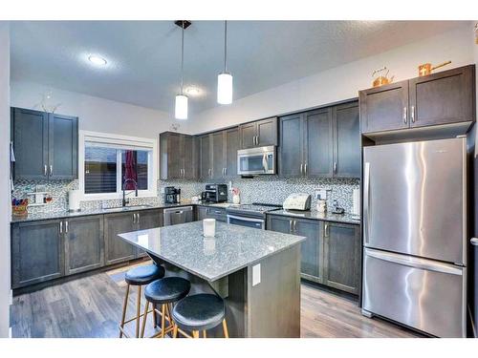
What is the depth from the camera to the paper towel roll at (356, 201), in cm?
283.8
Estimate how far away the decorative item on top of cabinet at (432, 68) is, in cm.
215.8
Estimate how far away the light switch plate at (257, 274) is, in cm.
147.7
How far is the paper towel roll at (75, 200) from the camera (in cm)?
358.2
